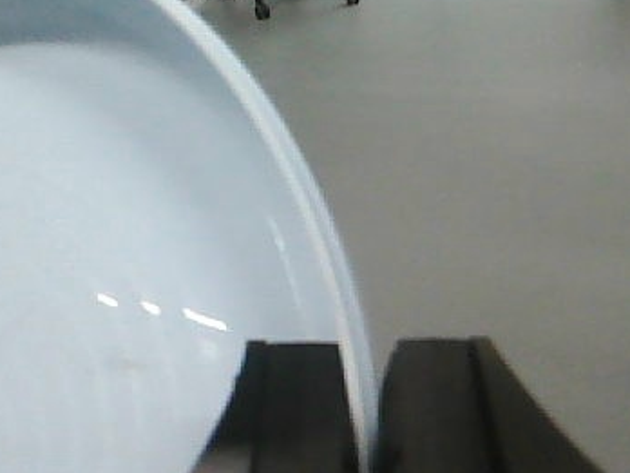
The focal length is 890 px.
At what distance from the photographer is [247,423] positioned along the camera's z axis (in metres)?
0.10

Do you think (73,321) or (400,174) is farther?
(400,174)

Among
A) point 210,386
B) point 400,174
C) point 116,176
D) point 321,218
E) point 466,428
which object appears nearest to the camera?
point 466,428

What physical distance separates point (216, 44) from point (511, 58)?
2.72 metres

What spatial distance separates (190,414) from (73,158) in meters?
0.07

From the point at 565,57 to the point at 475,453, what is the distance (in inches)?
108.73

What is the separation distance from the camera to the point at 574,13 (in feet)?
9.86

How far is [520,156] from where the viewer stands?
2.20 metres

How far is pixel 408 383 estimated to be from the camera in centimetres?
10.3

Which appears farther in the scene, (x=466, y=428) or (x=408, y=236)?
(x=408, y=236)

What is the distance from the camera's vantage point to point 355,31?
3.12 meters

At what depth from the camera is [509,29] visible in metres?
2.95

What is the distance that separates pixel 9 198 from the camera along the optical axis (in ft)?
0.75

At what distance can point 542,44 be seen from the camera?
2807 millimetres

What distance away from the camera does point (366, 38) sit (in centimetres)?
303.8

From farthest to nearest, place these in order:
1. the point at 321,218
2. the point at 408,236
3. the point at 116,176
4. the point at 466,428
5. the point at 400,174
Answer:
the point at 400,174 > the point at 408,236 > the point at 116,176 > the point at 321,218 > the point at 466,428

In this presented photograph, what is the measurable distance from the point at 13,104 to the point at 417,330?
4.870ft

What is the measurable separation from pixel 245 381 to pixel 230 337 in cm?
8.4

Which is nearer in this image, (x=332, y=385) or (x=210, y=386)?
(x=332, y=385)

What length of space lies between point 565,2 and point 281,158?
320.7cm

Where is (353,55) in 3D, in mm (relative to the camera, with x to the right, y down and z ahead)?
(129, -601, 2923)

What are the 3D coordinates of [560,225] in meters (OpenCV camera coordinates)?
(0.530, -0.024, 1.917)

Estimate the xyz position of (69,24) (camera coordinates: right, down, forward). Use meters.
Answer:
(-0.056, -0.049, 0.207)
